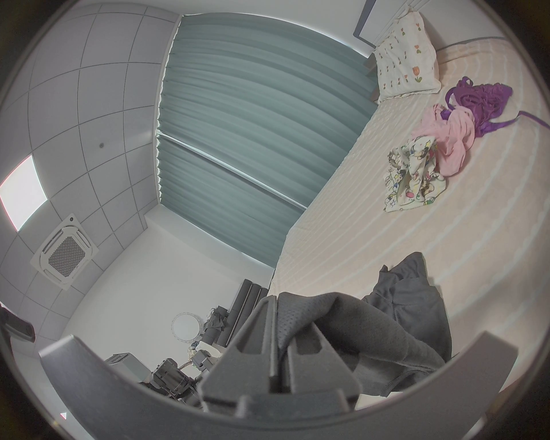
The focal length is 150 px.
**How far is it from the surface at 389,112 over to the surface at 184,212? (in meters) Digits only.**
3.28

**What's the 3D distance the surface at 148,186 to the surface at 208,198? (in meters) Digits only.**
1.32

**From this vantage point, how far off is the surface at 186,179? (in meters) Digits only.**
2.17

